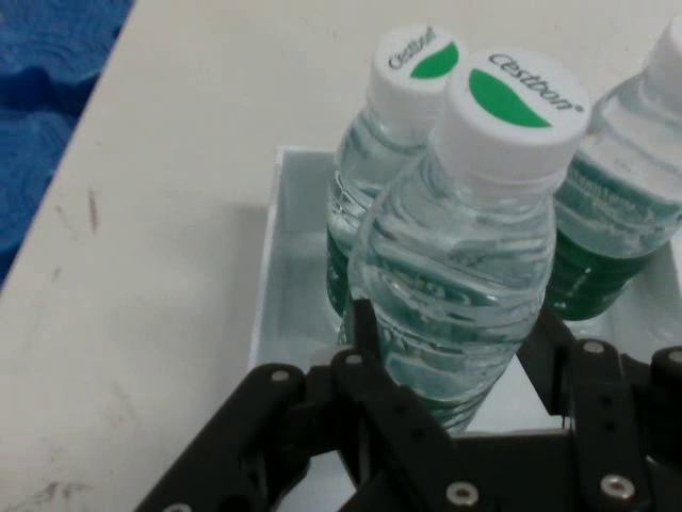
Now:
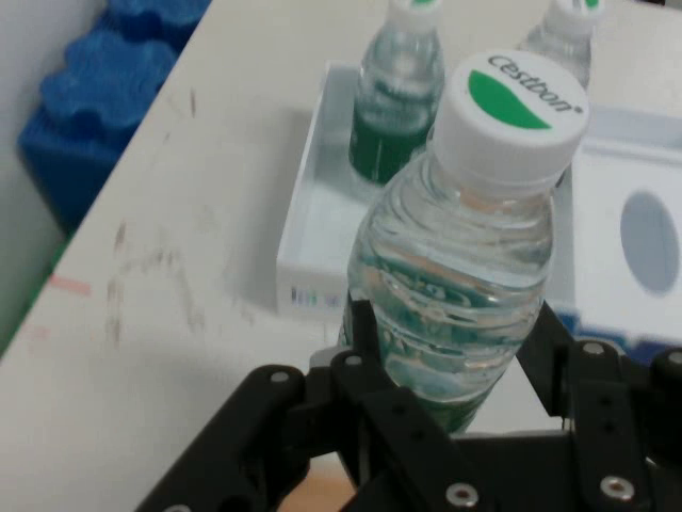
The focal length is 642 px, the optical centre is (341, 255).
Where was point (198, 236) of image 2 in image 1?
[109, 439]
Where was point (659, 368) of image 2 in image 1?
on the gripper
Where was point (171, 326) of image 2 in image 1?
out of view
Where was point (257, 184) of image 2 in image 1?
[195, 333]
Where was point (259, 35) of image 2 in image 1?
[184, 94]
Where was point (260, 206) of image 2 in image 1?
[202, 372]
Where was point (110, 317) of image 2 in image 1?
out of view
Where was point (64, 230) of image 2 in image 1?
out of view
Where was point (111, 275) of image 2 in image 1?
out of view
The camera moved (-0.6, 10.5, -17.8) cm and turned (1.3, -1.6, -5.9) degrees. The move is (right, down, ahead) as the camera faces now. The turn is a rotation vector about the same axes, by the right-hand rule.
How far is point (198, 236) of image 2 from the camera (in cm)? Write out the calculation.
Same point in image 1: (109, 439)
Lens distortion: small
Corrected for the turn = (109, 439) rotated by (-1.3, 1.6, 5.9) degrees = (109, 429)
Shift in y = 429 - 236 = 193 px
Pixels from centre = 429 - 255 = 174 px
Depth = (focal length · move down - pixels from centre · move ahead) / shift = (642 · 10.5 - 174 · (-17.8)) / 193 = (6741 - (-3097.2)) / 193 = 9838.2 / 193 = 51.0 cm
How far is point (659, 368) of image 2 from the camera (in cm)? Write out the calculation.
Same point in image 1: it moves with the camera, so can't triangulate
Depth by eye ≈ 14.4 cm
